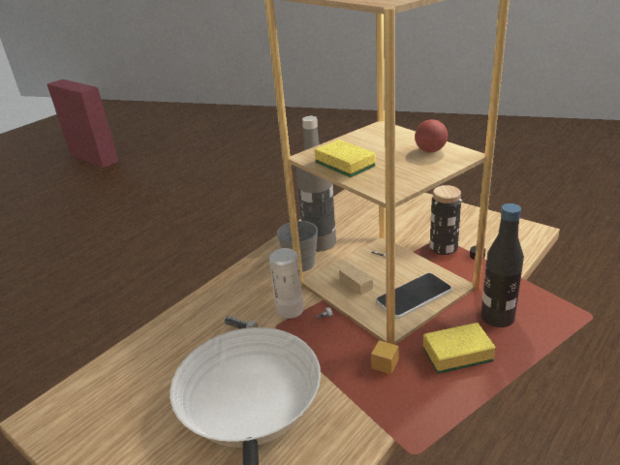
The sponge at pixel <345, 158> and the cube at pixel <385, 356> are 0.33 m apart.
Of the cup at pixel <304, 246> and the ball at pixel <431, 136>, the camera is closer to the ball.
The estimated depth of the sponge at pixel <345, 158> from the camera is 0.93 m.
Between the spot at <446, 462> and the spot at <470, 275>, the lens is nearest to the spot at <470, 275>.
